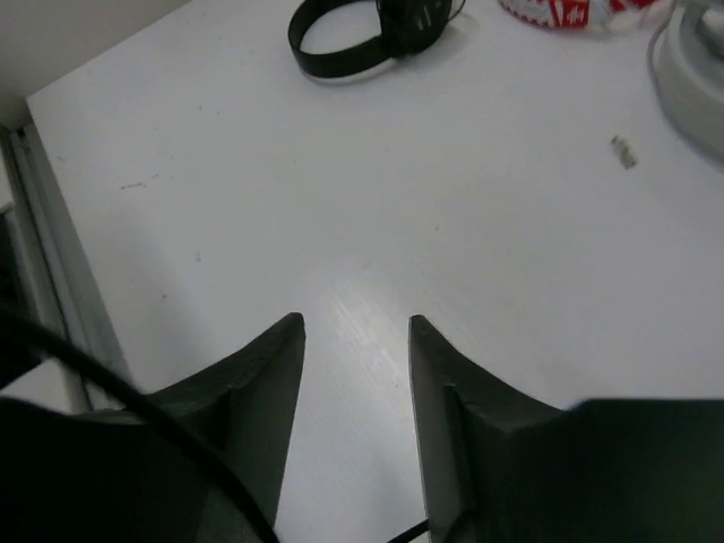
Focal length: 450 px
Compare the depth of the spot at [164, 307] and the spot at [10, 232]; which is closer to the camera?
Answer: the spot at [164, 307]
Okay, the spot at [225, 131] versus the spot at [467, 326]: which one's closer to the camera?
Answer: the spot at [467, 326]
In three-dimensional space, how far apart are the spot at [164, 307] and the spot at [10, 232]?
Answer: about 0.215 metres
whether the spot at [17, 279] is farther from the viewer than the spot at [519, 226]
True or false?
Answer: true
How far is the spot at [236, 332] from me, looking through this camera?
Answer: about 0.316 metres
